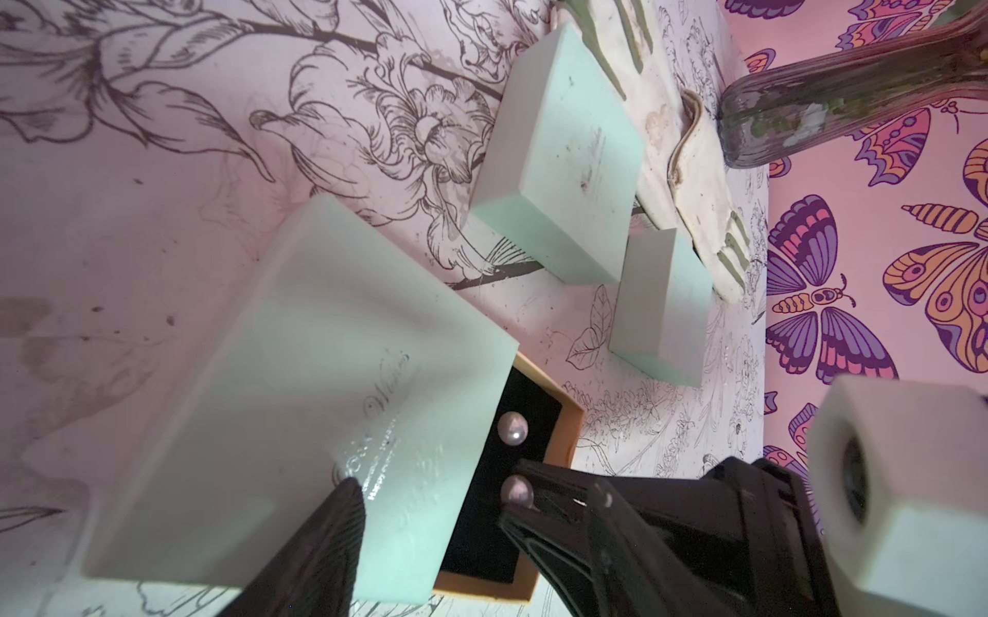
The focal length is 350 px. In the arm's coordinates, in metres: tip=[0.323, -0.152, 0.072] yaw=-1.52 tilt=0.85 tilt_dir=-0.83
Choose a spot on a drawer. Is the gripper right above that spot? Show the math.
Drawer: at (487, 587)
Where the gripper would land: (424, 467)
Error right in the image ~ 0.039 m
Error up in the image ~ -0.061 m
Image right, in the arm's axes = (cos(yaw), sin(yaw)) = (cos(-1.52), sin(-1.52)) = (0.051, -0.999)
Image up, in the arm's axes = (-sin(yaw), cos(yaw)) = (0.999, 0.051)
Move = error right * image right + error up * image up = 0.039 * (0.051, -0.999) + (-0.061) * (0.999, 0.051) = (-0.059, -0.042) m
New position = tip + move = (0.323, -0.152) + (-0.059, -0.042) = (0.264, -0.194) m
Distance to move = sqrt((-0.059)**2 + (-0.042)**2) = 0.072 m
Lined up (within 0.02 m)? 0.072 >= 0.02, so no
